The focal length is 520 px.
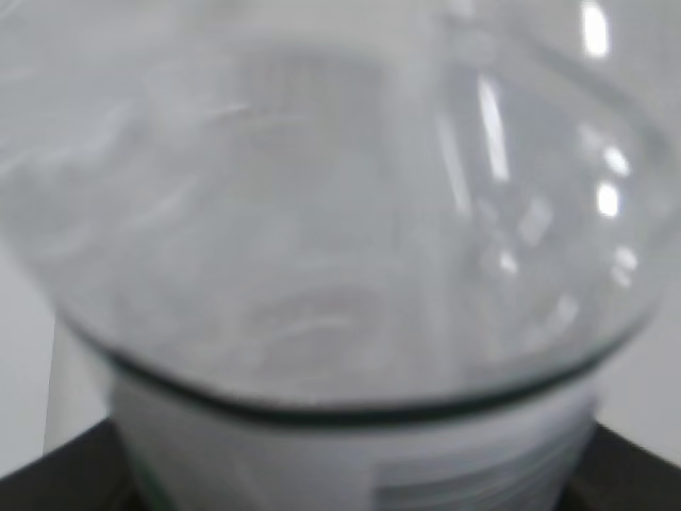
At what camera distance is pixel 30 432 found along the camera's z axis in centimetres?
38.9

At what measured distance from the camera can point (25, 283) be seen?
0.41 m

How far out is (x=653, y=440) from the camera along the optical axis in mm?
318

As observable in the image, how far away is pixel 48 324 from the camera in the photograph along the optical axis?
1.424 ft

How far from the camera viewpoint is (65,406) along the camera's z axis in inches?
16.05

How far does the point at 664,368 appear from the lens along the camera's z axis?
0.34 meters

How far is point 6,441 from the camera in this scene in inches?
14.65

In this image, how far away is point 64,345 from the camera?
0.42 meters
